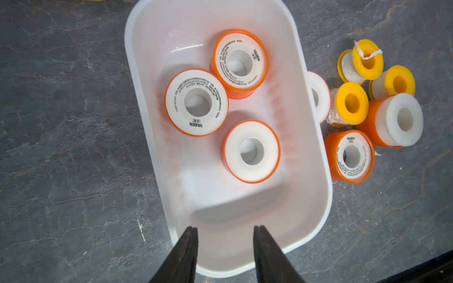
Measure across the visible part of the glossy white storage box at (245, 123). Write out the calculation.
Actual span ≈ 16.2 cm
Opposite edges: (148, 146), (314, 107)
Span in pixels = √((314 - 148)² + (146 - 107)²) = 171 px
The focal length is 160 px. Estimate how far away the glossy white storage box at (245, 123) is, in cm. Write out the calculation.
Distance from the camera = focal length · actual span / span in pixels = 160 · 16.2 / 171 = 15.2 cm
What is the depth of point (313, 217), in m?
0.170
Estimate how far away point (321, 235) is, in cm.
23.5
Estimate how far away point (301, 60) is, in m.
0.161
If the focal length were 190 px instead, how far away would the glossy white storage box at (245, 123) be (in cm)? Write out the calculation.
Distance from the camera = focal length · actual span / span in pixels = 190 · 16.2 / 171 = 18.0 cm
